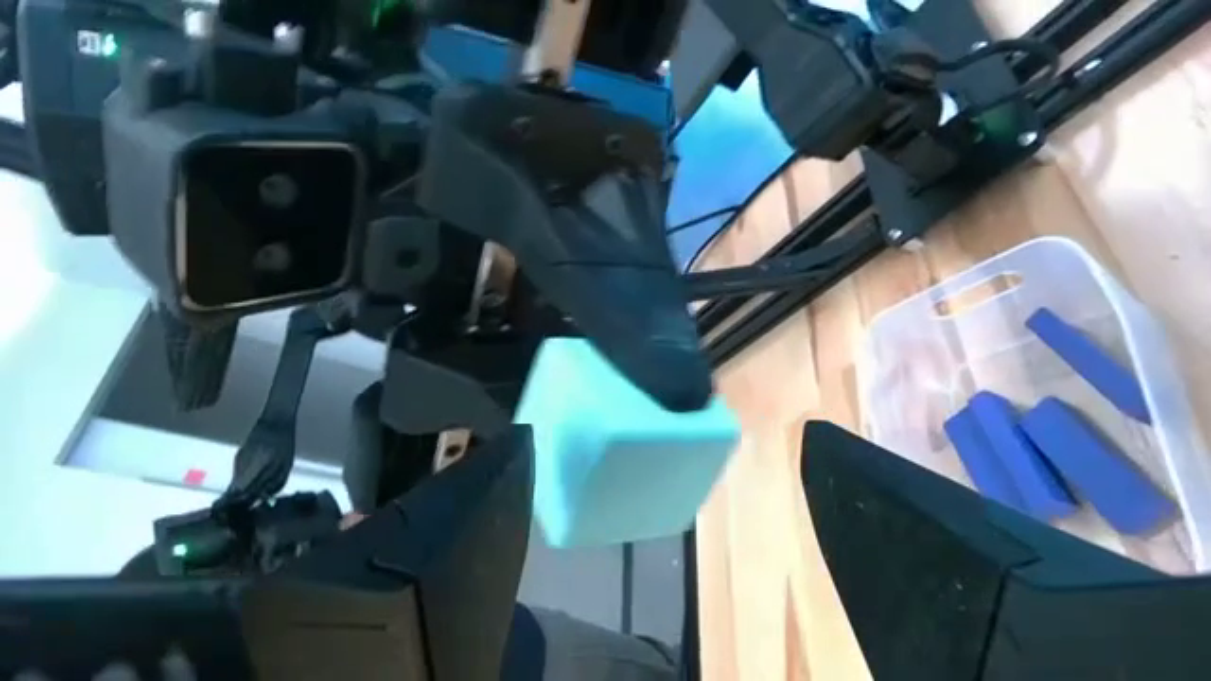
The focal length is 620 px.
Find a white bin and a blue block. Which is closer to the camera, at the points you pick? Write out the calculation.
White bin: at (952, 343), depth ≈ 42.8 cm
Blue block: at (1111, 483), depth ≈ 30.4 cm
Compare the depths: 30.4 < 42.8
Answer: blue block
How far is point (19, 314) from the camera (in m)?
2.335
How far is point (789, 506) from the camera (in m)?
0.517
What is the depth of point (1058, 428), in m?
0.332
